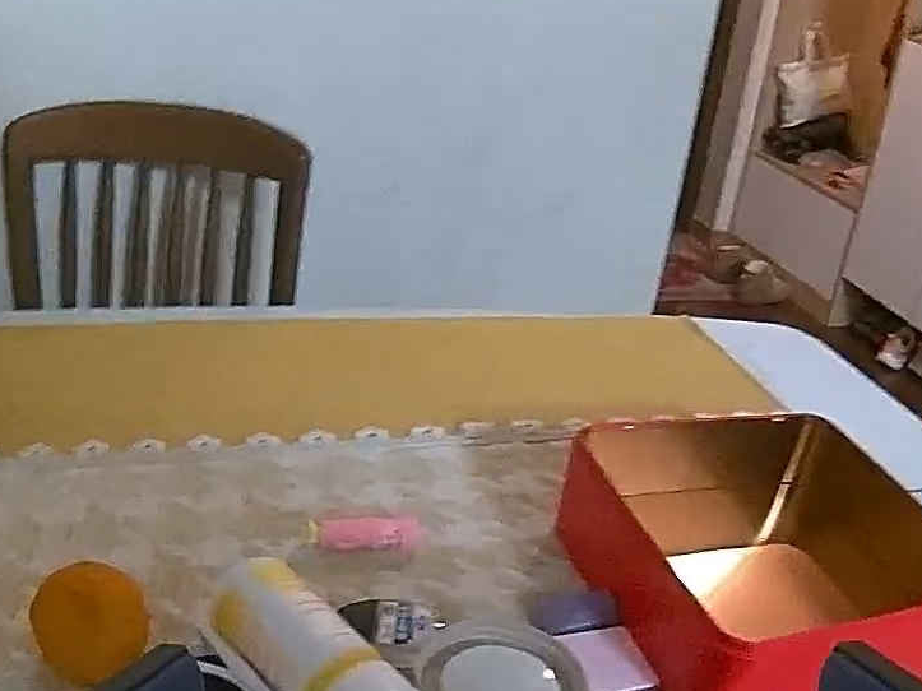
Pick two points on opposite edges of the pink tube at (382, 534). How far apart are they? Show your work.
Actual size: about 5.9 cm
Edge pixels: (312, 533), (421, 535)
Size in pixels = sqrt((421 - 312)^2 + (535 - 533)^2) = 109 px
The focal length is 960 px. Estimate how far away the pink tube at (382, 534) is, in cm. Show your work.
Depth = focal length * actual size / size in pixels = 960 * 5.9 / 109 = 52.0 cm
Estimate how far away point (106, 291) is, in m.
1.299
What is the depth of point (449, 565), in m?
0.511
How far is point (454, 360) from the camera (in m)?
0.717
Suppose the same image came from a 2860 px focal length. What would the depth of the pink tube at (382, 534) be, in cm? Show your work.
Depth = focal length * actual size / size in pixels = 2860 * 5.9 / 109 = 154.8 cm
